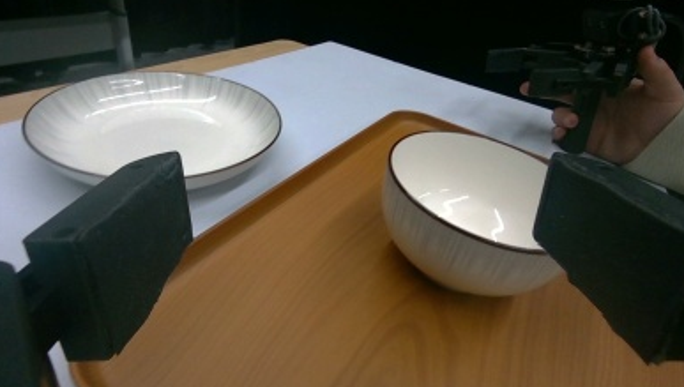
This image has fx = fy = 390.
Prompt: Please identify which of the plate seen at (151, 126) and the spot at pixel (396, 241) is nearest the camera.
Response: The spot at pixel (396, 241).

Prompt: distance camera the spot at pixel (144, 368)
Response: Approximately 16.5cm.

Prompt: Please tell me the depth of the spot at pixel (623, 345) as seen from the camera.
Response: Approximately 21.8cm.

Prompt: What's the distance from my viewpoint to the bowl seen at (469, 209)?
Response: Approximately 26.1cm.

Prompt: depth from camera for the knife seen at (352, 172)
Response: This image doesn't seem to have a knife in it.

